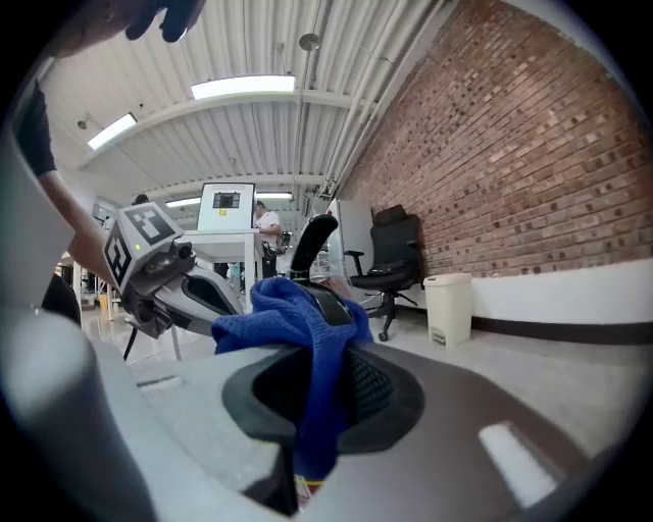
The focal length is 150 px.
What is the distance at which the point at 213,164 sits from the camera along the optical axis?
2.44 meters

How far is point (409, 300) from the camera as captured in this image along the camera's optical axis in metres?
1.18

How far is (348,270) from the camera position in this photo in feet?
6.20

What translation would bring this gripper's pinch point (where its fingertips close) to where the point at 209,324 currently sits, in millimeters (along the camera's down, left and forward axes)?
(14, 118, 26)

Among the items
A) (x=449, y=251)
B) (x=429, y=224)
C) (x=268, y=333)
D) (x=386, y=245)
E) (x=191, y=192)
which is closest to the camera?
(x=268, y=333)

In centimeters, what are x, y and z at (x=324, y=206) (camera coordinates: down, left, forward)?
(-157.6, 8.4, 426.4)

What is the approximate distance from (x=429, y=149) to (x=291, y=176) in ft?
9.58

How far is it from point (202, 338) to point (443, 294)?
5.850 ft

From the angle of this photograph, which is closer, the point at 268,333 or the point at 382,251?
the point at 268,333

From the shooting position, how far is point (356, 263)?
142.3 cm

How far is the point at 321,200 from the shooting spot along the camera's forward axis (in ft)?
12.87

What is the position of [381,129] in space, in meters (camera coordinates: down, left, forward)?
(-1.820, -0.735, 1.683)

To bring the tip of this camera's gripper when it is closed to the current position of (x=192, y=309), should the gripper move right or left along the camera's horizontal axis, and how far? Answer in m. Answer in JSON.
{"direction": "left", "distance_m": 0.136}

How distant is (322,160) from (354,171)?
0.78 meters

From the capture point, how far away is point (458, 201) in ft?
2.99

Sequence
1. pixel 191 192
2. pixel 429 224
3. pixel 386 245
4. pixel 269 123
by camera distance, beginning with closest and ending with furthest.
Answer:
pixel 429 224
pixel 386 245
pixel 269 123
pixel 191 192

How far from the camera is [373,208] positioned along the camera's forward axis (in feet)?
7.08

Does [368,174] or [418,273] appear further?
[368,174]

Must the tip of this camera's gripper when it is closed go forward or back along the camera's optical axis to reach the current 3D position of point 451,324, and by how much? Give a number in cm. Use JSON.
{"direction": "forward", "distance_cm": 56.7}

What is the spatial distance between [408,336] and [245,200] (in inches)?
61.00

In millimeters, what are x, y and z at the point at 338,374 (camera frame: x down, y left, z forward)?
(75, -7, 88)

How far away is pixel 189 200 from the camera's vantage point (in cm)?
284.3

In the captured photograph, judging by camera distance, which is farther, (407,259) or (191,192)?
(191,192)

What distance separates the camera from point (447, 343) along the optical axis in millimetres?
674

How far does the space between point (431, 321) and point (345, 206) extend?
66.85 inches

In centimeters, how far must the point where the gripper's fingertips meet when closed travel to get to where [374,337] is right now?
109.1

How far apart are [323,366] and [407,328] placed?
127.6 centimetres
